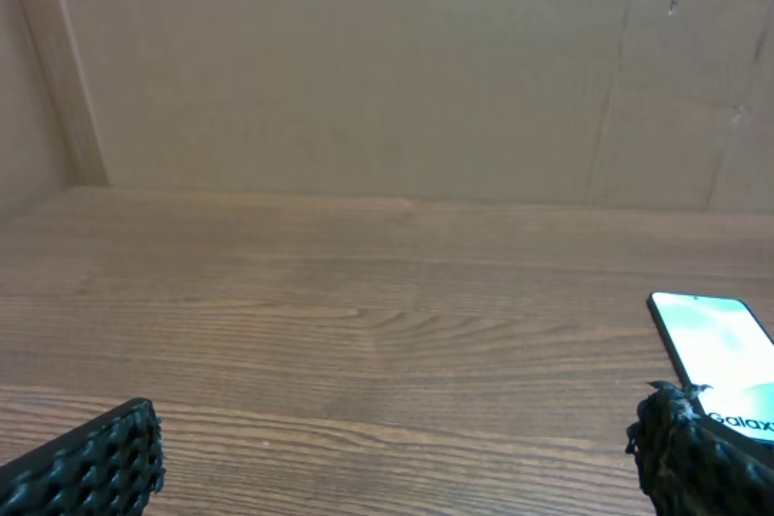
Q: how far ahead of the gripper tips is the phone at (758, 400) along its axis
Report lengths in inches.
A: 6.3
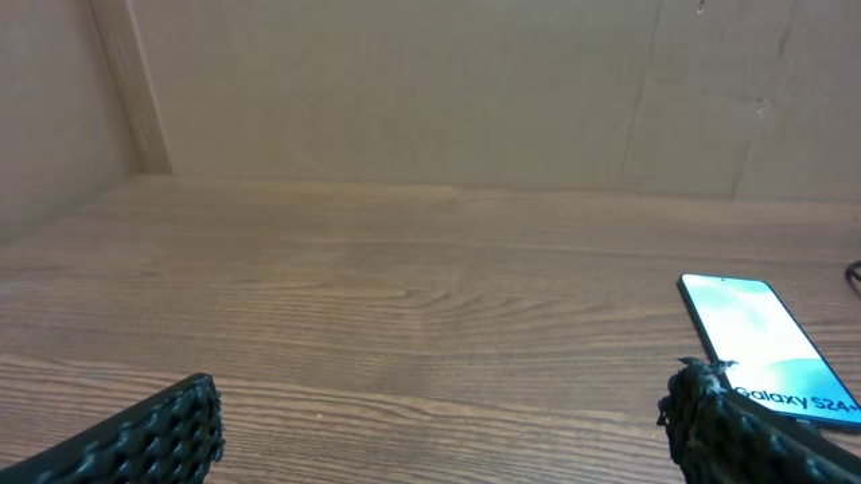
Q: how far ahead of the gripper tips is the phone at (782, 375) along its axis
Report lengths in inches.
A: 6.3
